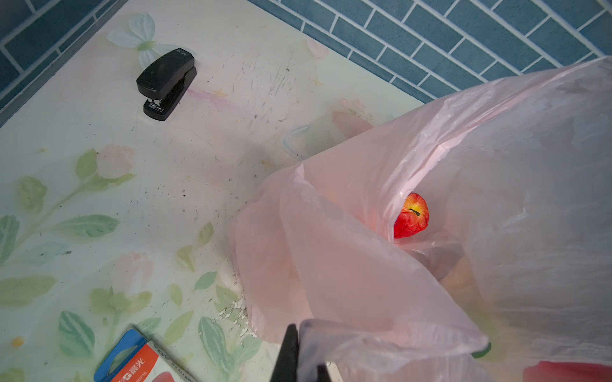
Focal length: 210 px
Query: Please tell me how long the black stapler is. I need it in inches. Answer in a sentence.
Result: I'd say 4 inches.
